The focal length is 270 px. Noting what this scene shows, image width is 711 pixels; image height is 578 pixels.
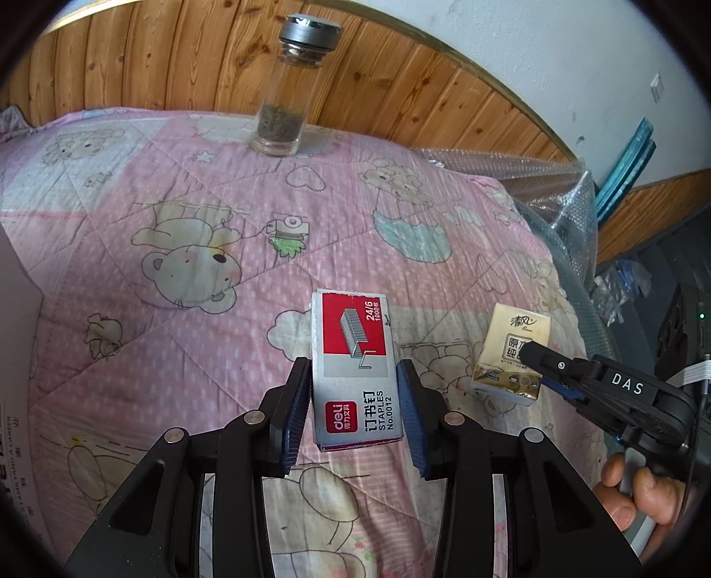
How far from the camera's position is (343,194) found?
0.310 metres

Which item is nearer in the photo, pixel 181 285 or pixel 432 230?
pixel 181 285

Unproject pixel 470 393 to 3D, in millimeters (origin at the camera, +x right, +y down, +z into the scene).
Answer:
(107, 89, 220)

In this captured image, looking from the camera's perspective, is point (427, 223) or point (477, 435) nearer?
point (477, 435)

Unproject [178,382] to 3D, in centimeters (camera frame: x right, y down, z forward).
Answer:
(-10.9, 5.5, 14.2)

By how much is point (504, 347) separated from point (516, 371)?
21 mm

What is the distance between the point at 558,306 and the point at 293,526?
495mm

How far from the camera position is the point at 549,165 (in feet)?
1.634

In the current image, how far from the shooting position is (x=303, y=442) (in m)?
0.153

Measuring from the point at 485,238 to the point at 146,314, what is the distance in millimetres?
435

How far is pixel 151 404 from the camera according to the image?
0.412ft

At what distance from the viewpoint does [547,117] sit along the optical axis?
403 millimetres

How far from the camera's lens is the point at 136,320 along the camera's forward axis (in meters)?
0.147

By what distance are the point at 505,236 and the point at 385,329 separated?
42.4cm

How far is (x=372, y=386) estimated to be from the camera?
110 mm

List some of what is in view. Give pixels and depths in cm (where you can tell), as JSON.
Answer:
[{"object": "tissue pack", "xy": [515, 351], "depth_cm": 17.6}, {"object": "tall glass jar", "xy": [284, 98]}]

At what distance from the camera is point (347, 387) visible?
107 millimetres
